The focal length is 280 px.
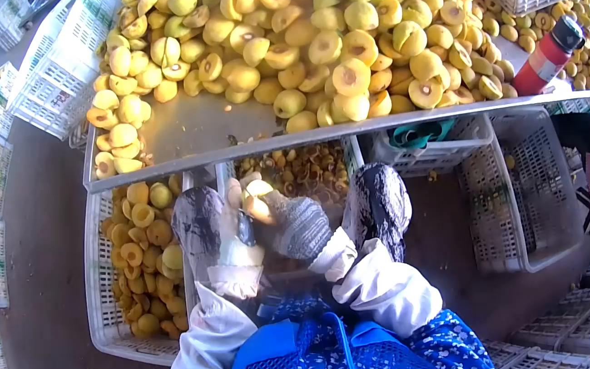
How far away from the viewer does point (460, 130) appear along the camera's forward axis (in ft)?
2.599

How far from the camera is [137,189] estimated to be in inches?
25.23

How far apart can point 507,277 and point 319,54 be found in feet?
3.124

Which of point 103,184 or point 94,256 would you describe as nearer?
point 103,184

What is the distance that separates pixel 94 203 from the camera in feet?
2.178

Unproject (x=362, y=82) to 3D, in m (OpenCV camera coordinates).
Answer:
(0.114, -0.172, 0.439)

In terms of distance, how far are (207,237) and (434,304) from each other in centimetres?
38.2

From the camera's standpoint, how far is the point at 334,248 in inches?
13.42

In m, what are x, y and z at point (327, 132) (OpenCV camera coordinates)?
(0.056, -0.089, 0.477)

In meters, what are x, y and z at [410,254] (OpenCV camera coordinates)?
(0.367, 0.228, 0.827)

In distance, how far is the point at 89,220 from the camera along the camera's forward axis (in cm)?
63.3

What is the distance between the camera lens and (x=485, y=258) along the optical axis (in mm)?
745

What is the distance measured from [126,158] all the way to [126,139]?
0.042 meters

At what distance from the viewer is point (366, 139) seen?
825 millimetres

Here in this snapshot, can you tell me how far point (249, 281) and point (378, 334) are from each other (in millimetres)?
177

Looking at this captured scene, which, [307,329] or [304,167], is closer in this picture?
[307,329]

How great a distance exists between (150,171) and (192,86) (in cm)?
21.7

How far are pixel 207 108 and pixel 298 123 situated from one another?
21.6 centimetres

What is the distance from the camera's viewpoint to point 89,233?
0.619 m

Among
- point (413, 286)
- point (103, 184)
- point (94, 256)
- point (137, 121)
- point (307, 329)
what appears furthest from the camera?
point (94, 256)

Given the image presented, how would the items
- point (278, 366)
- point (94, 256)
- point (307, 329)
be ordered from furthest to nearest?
1. point (94, 256)
2. point (307, 329)
3. point (278, 366)

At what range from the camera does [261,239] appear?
378mm
